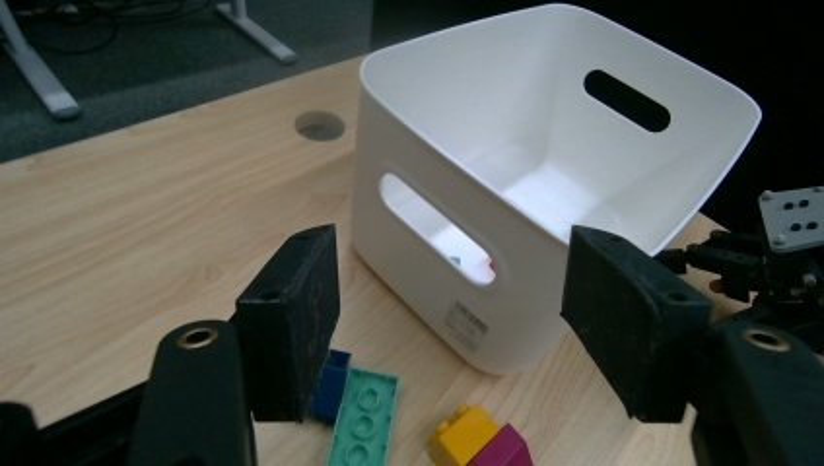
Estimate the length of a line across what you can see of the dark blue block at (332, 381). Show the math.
Actual size: about 4.3 cm
Opposite edges: (320, 419), (342, 351)
Apparent size = sqrt((342 - 320)^2 + (419 - 351)^2) = 71 px
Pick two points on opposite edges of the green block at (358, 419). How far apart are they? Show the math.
Actual size: about 3.2 cm
Opposite edges: (339, 415), (392, 427)
Apparent size = sqrt((392 - 339)^2 + (427 - 415)^2) = 54 px
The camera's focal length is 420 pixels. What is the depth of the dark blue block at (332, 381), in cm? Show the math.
Distance from the camera = focal length * actual size / apparent size = 420 * 4.3 / 71 = 25.4 cm
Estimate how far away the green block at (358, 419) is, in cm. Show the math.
Distance from the camera = focal length * actual size / apparent size = 420 * 3.2 / 54 = 24.9 cm
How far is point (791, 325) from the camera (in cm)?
26.4
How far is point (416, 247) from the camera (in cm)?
24.8
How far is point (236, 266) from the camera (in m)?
0.302
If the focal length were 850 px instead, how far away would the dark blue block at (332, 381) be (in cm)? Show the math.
Distance from the camera = focal length * actual size / apparent size = 850 * 4.3 / 71 = 51.5 cm
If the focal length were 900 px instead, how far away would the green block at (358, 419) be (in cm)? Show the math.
Distance from the camera = focal length * actual size / apparent size = 900 * 3.2 / 54 = 53.3 cm
